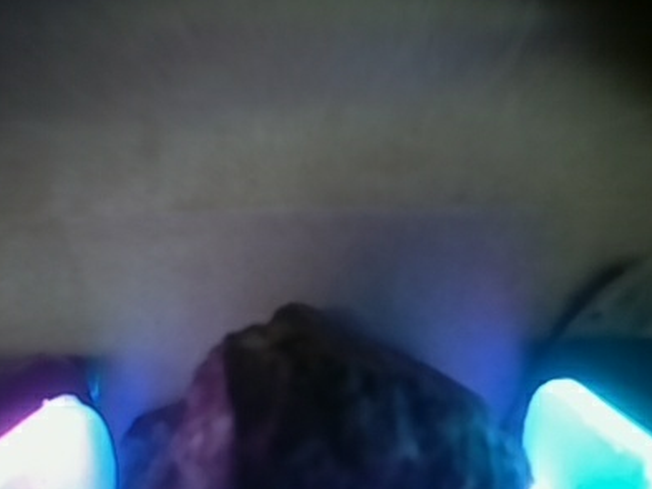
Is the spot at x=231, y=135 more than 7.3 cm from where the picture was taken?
yes
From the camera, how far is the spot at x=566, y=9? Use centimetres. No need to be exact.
9
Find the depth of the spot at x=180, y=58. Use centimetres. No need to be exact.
9
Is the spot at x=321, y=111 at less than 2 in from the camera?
no
